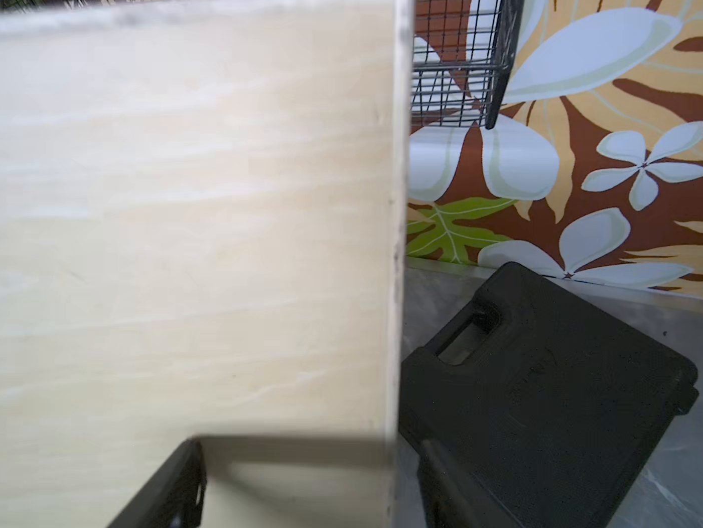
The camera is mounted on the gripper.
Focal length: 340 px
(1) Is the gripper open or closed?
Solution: It is open.
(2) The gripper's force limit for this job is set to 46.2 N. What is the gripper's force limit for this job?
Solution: 46.2 N
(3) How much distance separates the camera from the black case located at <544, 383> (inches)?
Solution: 13.7
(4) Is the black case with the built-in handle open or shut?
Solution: The black case is shut.
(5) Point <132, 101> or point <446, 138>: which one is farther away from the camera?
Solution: point <446, 138>
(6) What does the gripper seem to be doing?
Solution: It seems to be reaching toward or handling a pale wooden panel.
